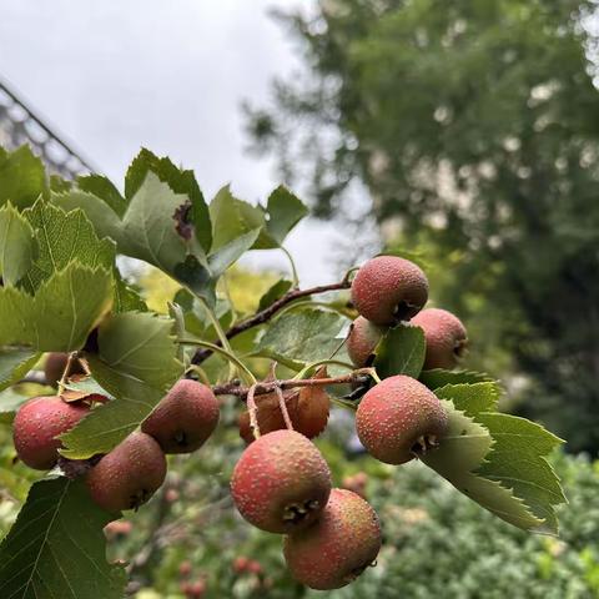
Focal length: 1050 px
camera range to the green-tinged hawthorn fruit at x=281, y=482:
205 mm
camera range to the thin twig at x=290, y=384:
232 mm
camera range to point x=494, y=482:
223 mm
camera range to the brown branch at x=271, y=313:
296 mm
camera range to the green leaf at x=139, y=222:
266 mm
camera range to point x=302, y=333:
280 mm
